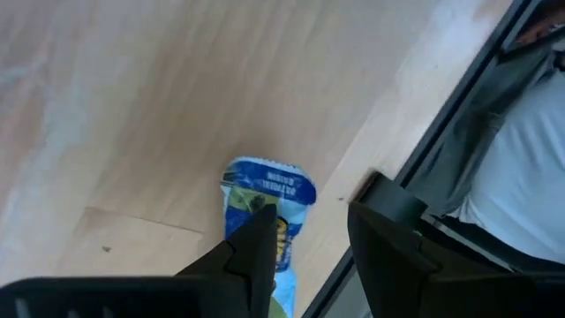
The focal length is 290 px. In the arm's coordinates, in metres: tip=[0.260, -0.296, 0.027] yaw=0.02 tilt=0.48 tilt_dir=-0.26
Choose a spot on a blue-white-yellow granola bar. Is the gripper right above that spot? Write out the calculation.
Blue-white-yellow granola bar: at (265, 188)
Going straight down, the gripper lands at: (310, 210)
Gap right in the image ≈ -0.016 m
Gap up in the image ≈ 0.010 m
Image right, in the arm's axes = (cos(yaw), sin(yaw)) = (cos(0.02), sin(0.02)) = (1.000, 0.020)
Image up, in the arm's axes = (-sin(yaw), cos(yaw)) = (-0.020, 1.000)
Move = gap right * image right + gap up * image up = -0.016 * (1.000, 0.020) + 0.010 * (-0.020, 1.000) = (-0.016, 0.010) m
New position = tip + move = (0.260, -0.296) + (-0.016, 0.010) = (0.244, -0.286) m
Length of the move = sqrt((-0.016)^2 + 0.010^2) = 0.019 m
Lined up (within 0.02 m)? 0.019 < 0.02, so yes
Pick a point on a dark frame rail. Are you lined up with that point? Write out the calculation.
Dark frame rail: at (459, 97)
Going straight down, the gripper lands at: (310, 210)
Gap right in the image ≈ 0.103 m
Gap up in the image ≈ 0.028 m
Image right, in the arm's axes = (cos(yaw), sin(yaw)) = (cos(0.02), sin(0.02)) = (1.000, 0.020)
Image up, in the arm's axes = (-sin(yaw), cos(yaw)) = (-0.020, 1.000)
Move = gap right * image right + gap up * image up = 0.103 * (1.000, 0.020) + 0.028 * (-0.020, 1.000) = (0.102, 0.030) m
New position = tip + move = (0.260, -0.296) + (0.102, 0.030) = (0.362, -0.266) m
Length of the move = sqrt(0.102^2 + 0.030^2) = 0.106 m
Lined up (within 0.02 m)? 0.106 >= 0.02, so no
